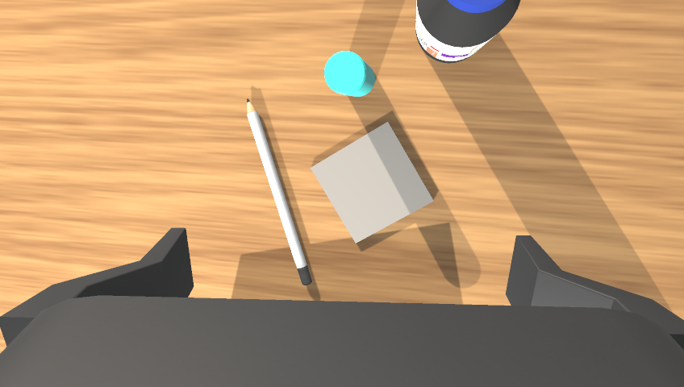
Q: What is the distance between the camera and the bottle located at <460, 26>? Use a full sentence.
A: Relative to the camera, the bottle located at <460, 26> sits at a depth of 19.5 cm.
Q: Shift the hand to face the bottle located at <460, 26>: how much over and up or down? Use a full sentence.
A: To aim the arm at the bottle located at <460, 26>, jog it 4.5 cm to the right and 6.8 cm up.
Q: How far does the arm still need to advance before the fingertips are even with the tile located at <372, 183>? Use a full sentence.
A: To be level with the tile located at <372, 183>, the gripper must still advance 16.7 cm.
